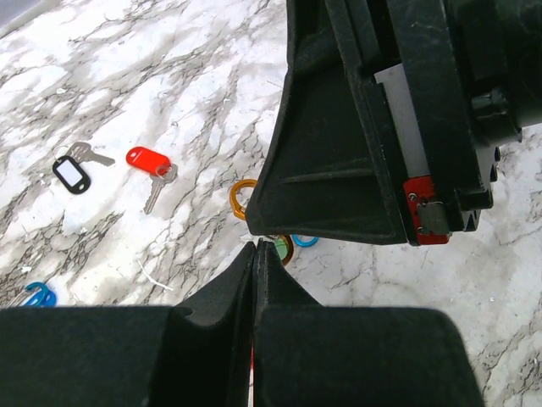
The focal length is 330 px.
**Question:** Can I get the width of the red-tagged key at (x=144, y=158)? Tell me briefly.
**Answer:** Width-wise, the red-tagged key at (x=144, y=158) comes in at 2.1 cm.

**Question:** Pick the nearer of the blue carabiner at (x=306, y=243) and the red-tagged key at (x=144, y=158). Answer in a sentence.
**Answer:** Looking at the blue carabiner at (x=306, y=243) and the red-tagged key at (x=144, y=158), what sits nearer the lens is the blue carabiner.

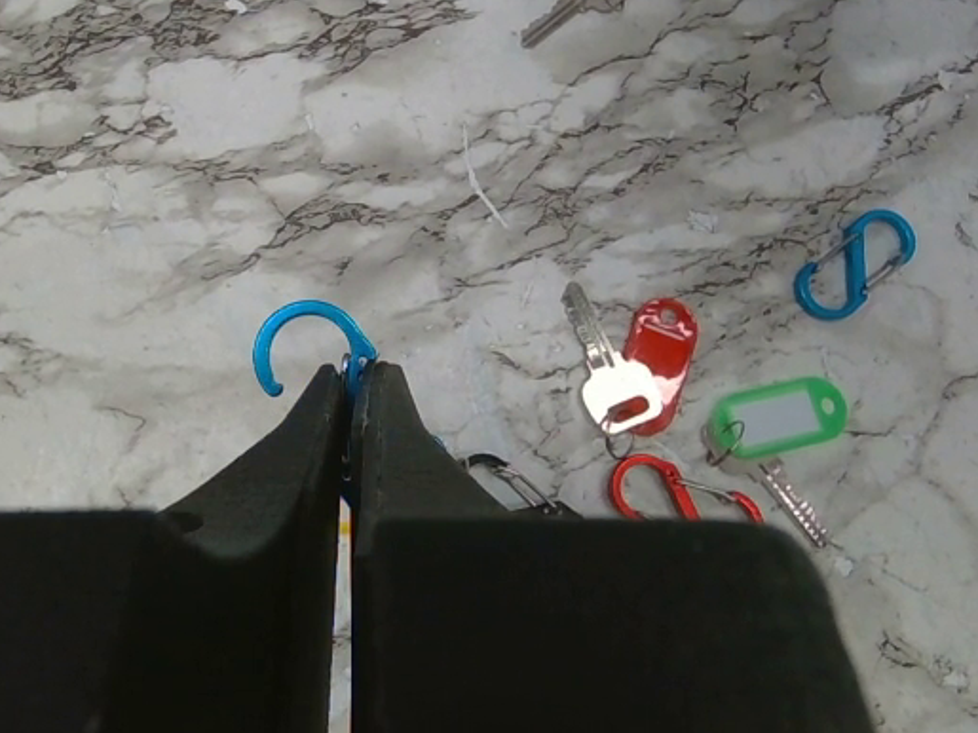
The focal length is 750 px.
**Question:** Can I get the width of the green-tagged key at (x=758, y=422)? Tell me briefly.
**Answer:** Width-wise, the green-tagged key at (x=758, y=422) comes in at 2.2 cm.

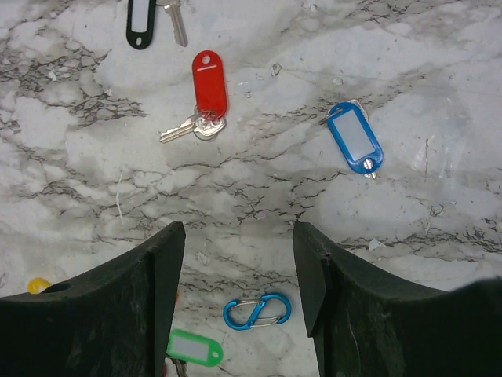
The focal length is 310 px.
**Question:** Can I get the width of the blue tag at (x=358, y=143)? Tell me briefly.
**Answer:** Width-wise, the blue tag at (x=358, y=143) comes in at 2.2 cm.

